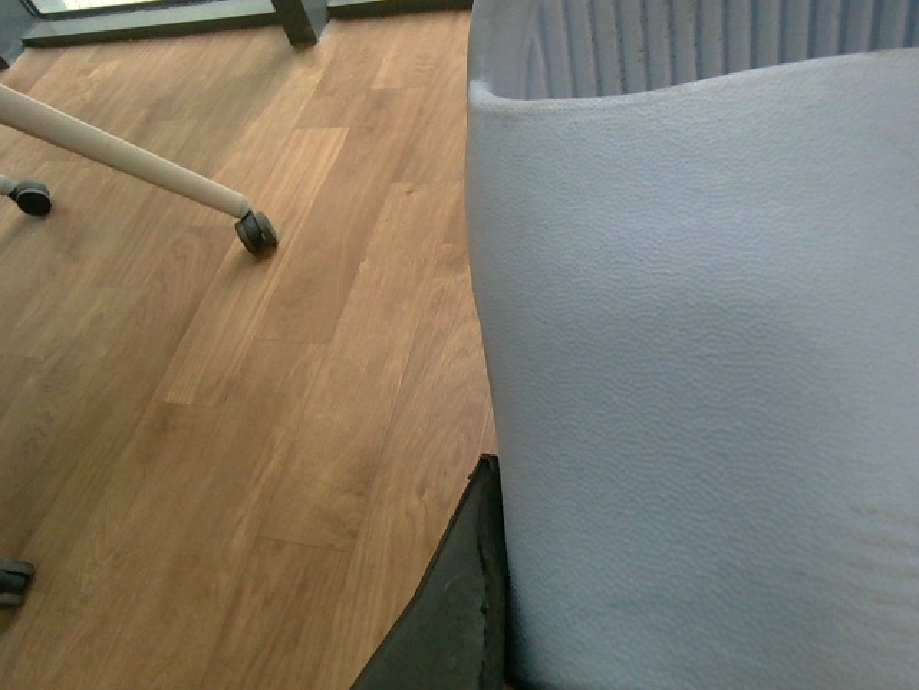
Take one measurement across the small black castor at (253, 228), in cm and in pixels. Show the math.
Actual size: about 5.4 cm
Edge pixels: (246, 214), (265, 249)
Size in the image = sqrt((265 - 246)^2 + (249 - 214)^2) = 40 px
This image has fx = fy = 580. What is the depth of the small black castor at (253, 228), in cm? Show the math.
Depth = focal length * actual size / size in the image = 580 * 5.4 / 40 = 78.3 cm
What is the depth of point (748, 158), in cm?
6.3
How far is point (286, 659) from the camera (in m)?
0.51
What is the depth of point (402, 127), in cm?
92.5
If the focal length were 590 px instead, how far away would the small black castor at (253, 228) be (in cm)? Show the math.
Depth = focal length * actual size / size in the image = 590 * 5.4 / 40 = 79.7 cm
